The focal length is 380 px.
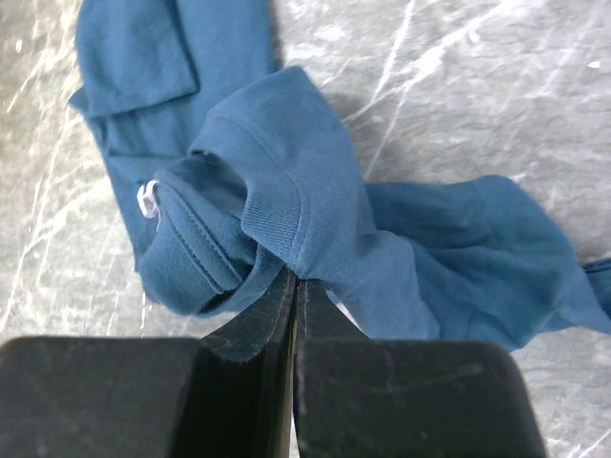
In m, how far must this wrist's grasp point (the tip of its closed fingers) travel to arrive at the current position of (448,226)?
0.146

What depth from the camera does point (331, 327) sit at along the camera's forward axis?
0.278 feet

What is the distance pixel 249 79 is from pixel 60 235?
10.42 inches

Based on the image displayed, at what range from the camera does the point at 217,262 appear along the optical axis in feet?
0.472

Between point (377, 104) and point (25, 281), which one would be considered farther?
point (25, 281)

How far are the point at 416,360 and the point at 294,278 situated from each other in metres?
0.096

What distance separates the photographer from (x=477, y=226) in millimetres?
249

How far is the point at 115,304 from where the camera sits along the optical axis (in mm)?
375

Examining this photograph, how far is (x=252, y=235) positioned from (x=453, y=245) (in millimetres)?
174

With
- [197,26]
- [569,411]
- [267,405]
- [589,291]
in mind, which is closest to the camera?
[267,405]

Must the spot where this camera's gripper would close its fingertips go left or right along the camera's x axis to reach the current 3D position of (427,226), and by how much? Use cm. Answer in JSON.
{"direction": "right", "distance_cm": 8.5}

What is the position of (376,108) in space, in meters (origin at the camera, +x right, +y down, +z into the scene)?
(0.048, -0.090, 0.282)

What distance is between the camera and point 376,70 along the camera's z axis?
0.919 feet

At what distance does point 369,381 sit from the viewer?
1.25 inches

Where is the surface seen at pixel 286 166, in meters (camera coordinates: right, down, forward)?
(-0.010, -0.023, 0.145)

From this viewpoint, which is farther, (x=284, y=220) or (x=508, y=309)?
(x=508, y=309)

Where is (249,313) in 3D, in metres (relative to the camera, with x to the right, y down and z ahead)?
(-0.016, 0.022, 0.094)

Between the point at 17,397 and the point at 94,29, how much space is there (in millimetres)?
372

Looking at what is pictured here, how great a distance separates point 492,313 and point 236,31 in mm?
276

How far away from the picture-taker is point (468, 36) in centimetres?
26.0

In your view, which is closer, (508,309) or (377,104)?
(508,309)

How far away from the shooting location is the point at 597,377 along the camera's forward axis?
254 millimetres

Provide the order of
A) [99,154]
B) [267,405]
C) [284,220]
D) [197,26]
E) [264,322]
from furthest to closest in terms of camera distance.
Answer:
[99,154] > [197,26] > [284,220] > [264,322] > [267,405]

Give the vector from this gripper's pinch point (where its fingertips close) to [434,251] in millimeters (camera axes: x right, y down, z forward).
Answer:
(88, -2, 106)

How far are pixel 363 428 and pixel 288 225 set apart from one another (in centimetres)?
10.0

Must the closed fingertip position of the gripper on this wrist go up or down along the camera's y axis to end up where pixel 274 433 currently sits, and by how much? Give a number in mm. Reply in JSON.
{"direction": "down", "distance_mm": 20}

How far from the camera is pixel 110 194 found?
364 millimetres
